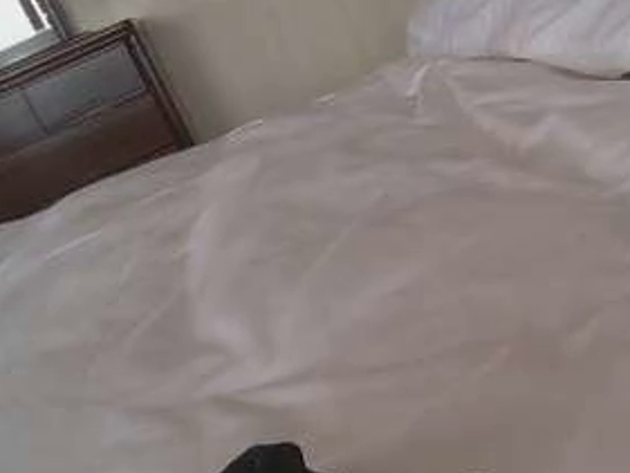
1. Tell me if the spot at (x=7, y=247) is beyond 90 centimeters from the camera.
Yes.
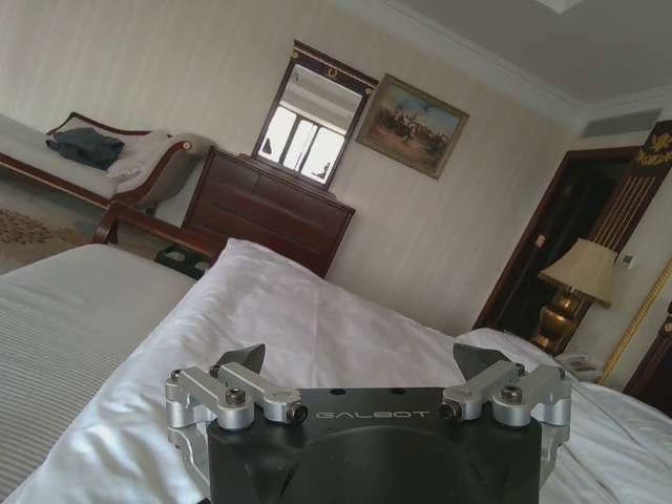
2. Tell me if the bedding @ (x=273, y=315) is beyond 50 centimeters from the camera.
Yes.
